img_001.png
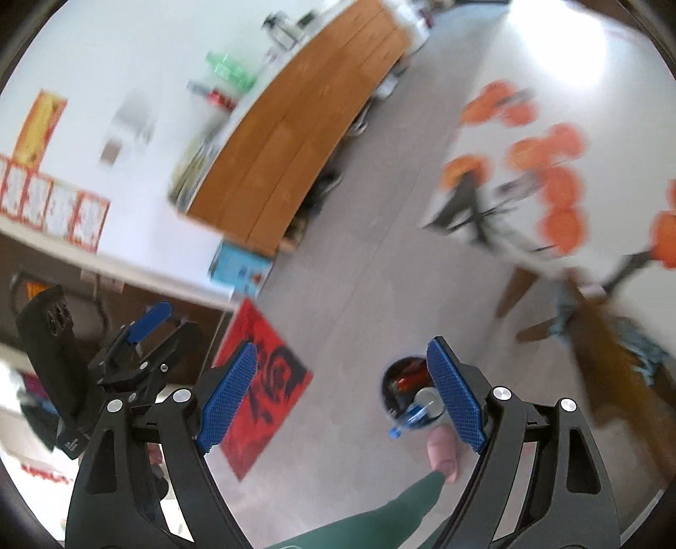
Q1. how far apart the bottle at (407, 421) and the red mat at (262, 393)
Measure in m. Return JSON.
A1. {"estimate_m": 0.961}

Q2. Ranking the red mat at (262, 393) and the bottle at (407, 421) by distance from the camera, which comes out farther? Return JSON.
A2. {"estimate": "red mat"}

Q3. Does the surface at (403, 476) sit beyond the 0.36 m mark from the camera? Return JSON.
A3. {"estimate": true}

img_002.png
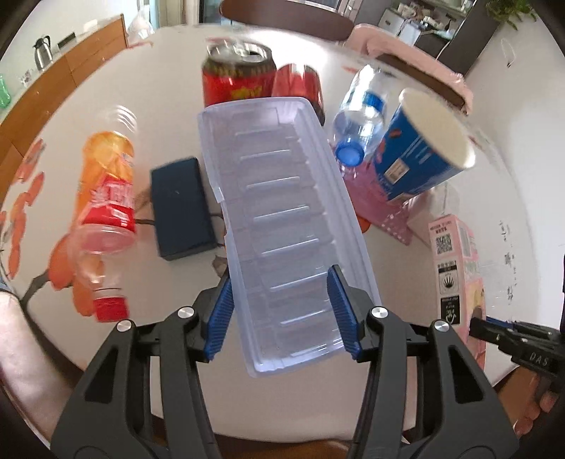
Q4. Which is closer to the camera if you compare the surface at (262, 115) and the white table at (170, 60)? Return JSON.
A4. {"estimate": "surface at (262, 115)"}

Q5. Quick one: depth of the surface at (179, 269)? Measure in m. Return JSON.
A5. {"estimate_m": 0.177}

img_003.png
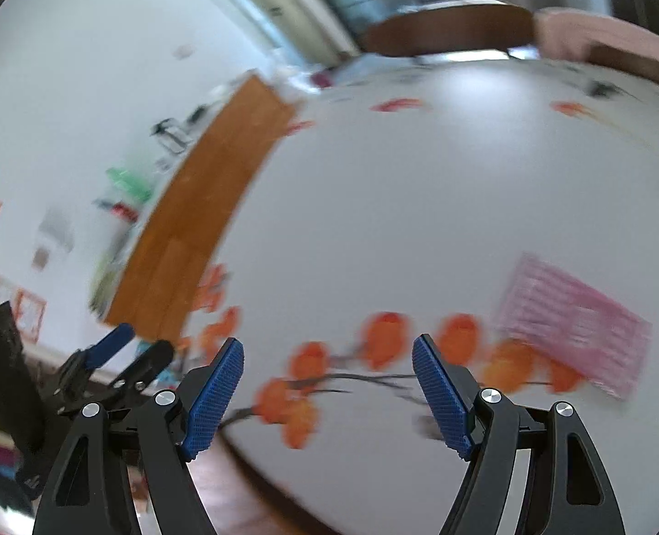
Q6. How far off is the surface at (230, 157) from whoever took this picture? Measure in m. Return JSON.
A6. {"estimate_m": 1.516}

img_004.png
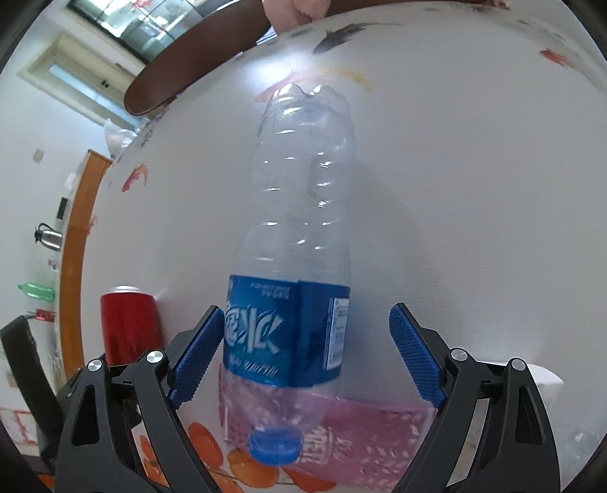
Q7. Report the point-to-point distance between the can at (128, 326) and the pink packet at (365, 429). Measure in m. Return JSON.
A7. {"estimate_m": 0.217}

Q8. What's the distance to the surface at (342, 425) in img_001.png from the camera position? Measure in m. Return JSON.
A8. {"estimate_m": 0.956}

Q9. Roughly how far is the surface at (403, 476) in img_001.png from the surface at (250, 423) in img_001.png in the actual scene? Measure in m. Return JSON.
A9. {"estimate_m": 0.933}

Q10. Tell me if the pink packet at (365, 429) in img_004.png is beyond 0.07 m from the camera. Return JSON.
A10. {"estimate": true}

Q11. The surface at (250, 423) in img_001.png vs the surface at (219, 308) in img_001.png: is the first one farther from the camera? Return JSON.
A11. {"estimate": false}

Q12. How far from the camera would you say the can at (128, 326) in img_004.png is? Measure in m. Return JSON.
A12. {"estimate_m": 0.170}

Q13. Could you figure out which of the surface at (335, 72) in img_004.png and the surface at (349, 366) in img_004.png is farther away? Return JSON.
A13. {"estimate": "surface at (335, 72) in img_004.png"}

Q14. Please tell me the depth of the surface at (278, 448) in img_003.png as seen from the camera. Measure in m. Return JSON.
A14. {"estimate_m": 0.295}

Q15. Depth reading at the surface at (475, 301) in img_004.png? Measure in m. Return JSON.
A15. {"estimate_m": 0.109}

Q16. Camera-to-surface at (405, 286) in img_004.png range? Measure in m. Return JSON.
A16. {"estimate_m": 0.130}

